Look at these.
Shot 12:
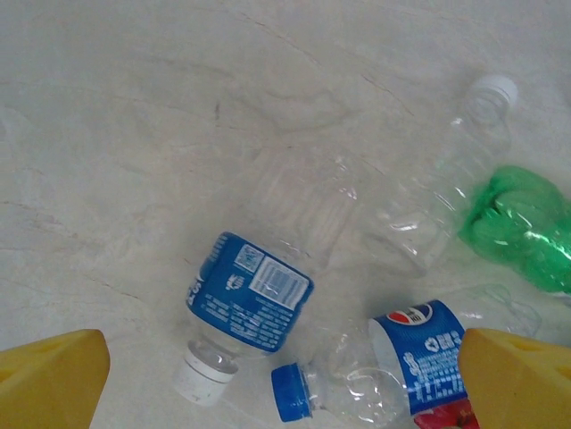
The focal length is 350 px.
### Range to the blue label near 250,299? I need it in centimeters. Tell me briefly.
The depth is 17.6 cm.

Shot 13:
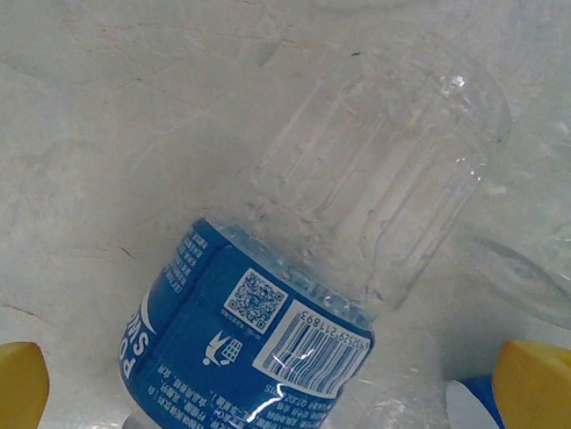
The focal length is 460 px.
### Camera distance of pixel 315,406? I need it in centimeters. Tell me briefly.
Somewhere near 11.8 cm.

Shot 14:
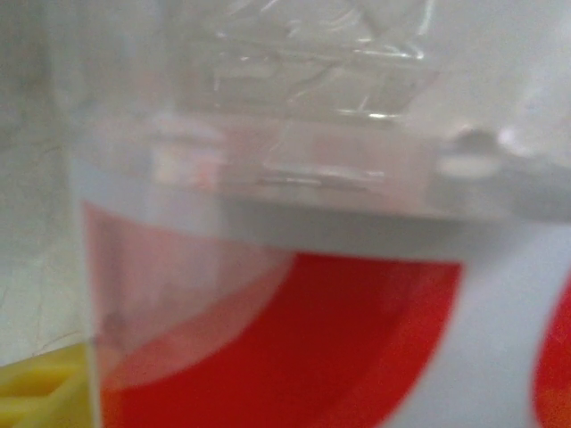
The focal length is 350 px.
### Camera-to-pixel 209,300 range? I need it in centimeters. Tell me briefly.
About 8.0 cm.

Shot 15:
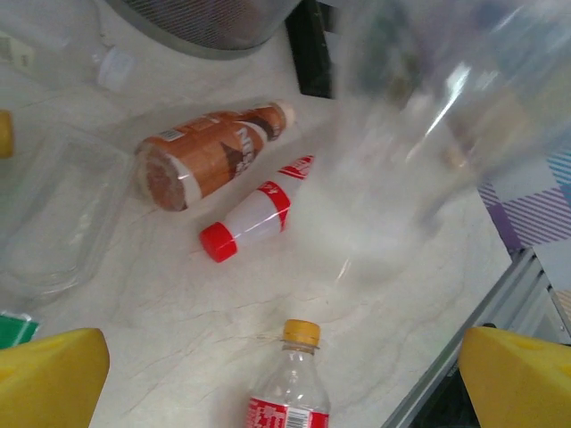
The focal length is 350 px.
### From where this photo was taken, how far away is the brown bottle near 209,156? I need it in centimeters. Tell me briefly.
Somewhere near 25.0 cm.

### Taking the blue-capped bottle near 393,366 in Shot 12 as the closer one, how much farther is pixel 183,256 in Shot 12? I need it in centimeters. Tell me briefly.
About 5.1 cm further away.

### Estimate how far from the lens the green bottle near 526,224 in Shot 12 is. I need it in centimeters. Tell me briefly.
Looks like 20.4 cm.

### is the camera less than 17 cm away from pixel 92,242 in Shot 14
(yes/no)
Yes

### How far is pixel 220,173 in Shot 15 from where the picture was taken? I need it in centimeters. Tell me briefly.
Roughly 26.1 cm from the viewpoint.

